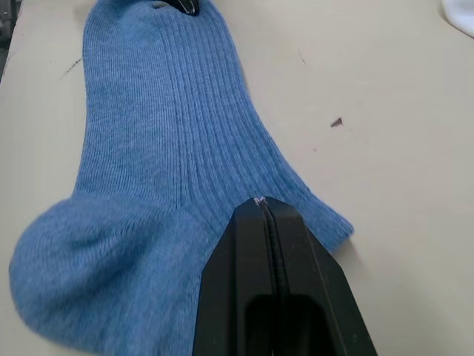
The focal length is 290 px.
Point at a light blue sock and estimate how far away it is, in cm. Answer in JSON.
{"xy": [106, 267], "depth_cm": 8.1}
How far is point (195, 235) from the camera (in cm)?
9.4
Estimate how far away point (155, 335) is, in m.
0.074
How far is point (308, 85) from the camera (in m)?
0.137
